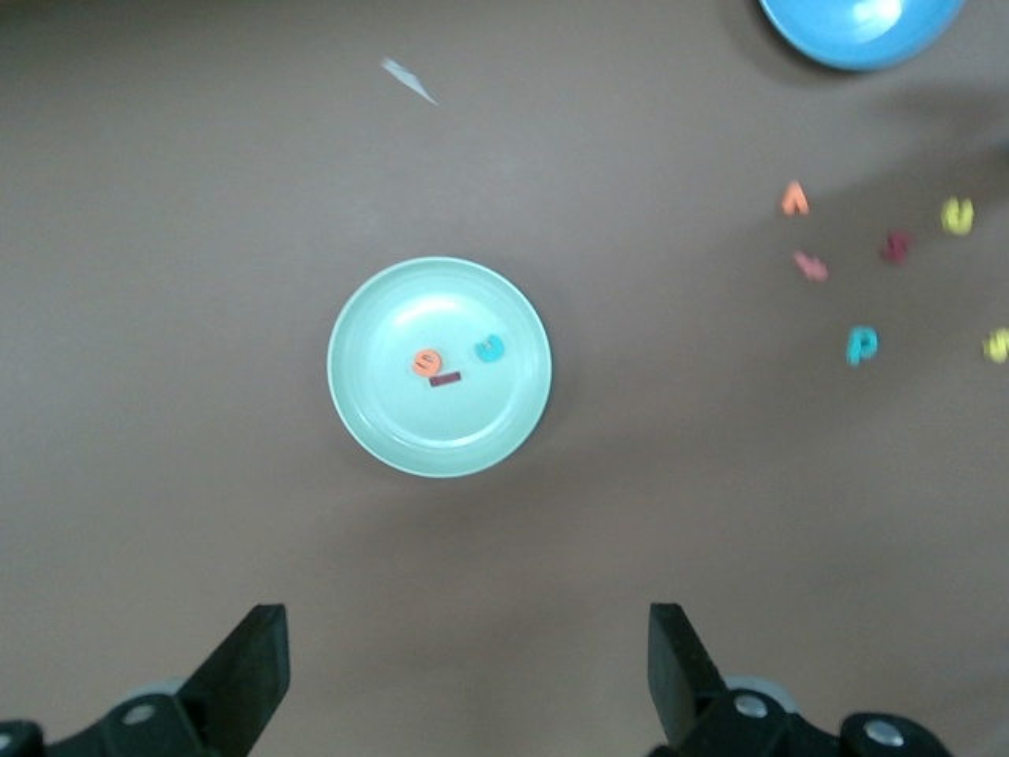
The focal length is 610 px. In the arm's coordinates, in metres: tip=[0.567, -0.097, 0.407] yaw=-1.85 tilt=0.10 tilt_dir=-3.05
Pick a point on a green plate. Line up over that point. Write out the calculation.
Green plate: at (439, 347)
Going straight down, the gripper lands at: (481, 372)
Offset right in the picture ≈ -0.038 m
Offset up in the picture ≈ 0.024 m
Picture right, in the arm's axes = (cos(yaw), sin(yaw)) = (cos(-1.85), sin(-1.85)) = (-0.276, -0.961)
Picture up, in the arm's axes = (-sin(yaw), cos(yaw)) = (0.961, -0.276)
Move = offset right × picture right + offset up × picture up = -0.038 × (-0.276, -0.961) + 0.024 × (0.961, -0.276) = (0.034, 0.030) m
Target = tip + move = (0.567, -0.097) + (0.034, 0.030) = (0.601, -0.067) m
Length of the move = √(0.034² + 0.030²) = 0.045 m
Lined up to begin with (within 0.02 m)? 0.045 ≥ 0.02, so no
